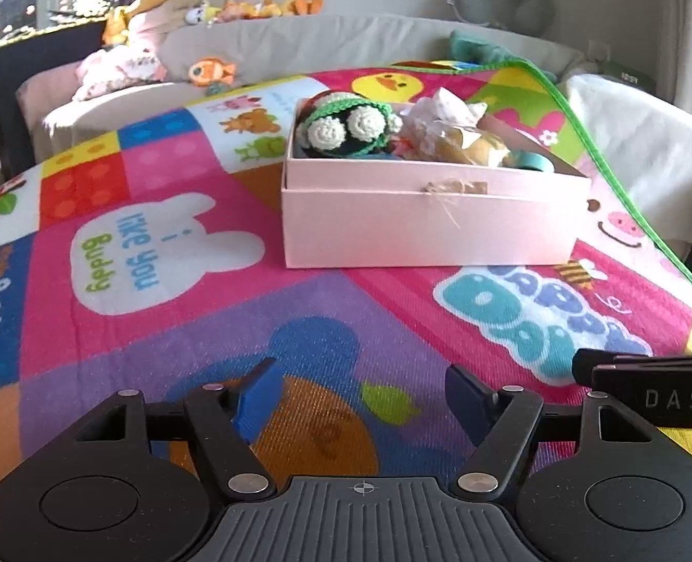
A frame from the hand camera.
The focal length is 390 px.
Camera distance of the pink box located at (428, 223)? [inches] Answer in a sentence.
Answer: The range from the camera to the pink box located at (428, 223) is 8.8 in.
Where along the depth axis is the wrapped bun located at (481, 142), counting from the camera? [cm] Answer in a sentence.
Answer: Relative to the camera, the wrapped bun located at (481, 142) sits at a depth of 24.1 cm.
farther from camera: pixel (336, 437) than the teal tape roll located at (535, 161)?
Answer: No
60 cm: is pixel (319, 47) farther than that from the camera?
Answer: Yes
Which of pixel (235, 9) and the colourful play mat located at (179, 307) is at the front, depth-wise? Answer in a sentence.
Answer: Comparing pixel (235, 9) with the colourful play mat located at (179, 307), the nearer to the camera is the colourful play mat located at (179, 307).
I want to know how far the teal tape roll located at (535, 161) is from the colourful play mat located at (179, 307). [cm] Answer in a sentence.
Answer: Taking depth into account, the teal tape roll located at (535, 161) and the colourful play mat located at (179, 307) are 24.0 cm apart.
